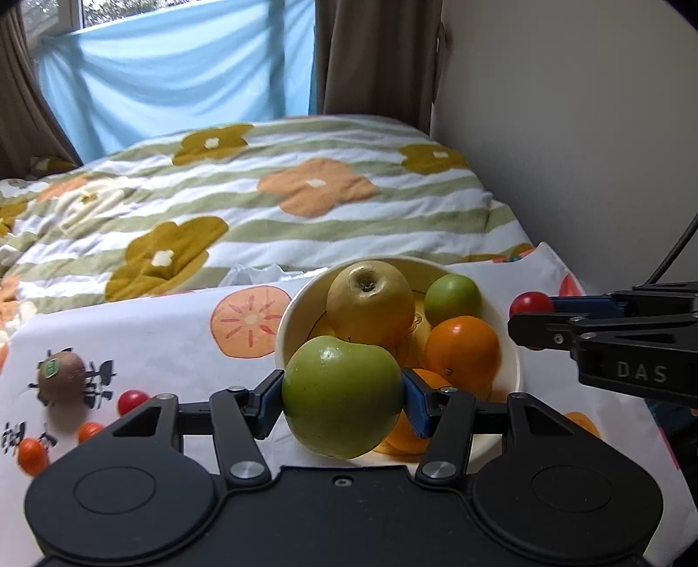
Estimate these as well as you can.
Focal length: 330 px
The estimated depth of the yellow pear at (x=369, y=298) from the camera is 24 cm.
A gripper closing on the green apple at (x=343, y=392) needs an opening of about 5 cm.
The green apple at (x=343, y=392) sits 11 cm from the camera.
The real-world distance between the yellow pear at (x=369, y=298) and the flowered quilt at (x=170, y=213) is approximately 69 cm.
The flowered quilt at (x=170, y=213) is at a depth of 71 cm.
